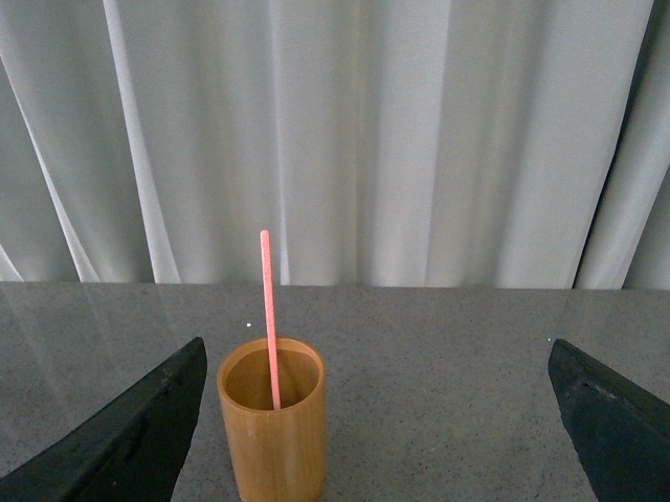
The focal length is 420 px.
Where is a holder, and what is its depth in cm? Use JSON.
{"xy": [270, 439], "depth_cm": 28.9}
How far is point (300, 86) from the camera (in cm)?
49.2
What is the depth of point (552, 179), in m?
0.56
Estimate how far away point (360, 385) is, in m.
0.47
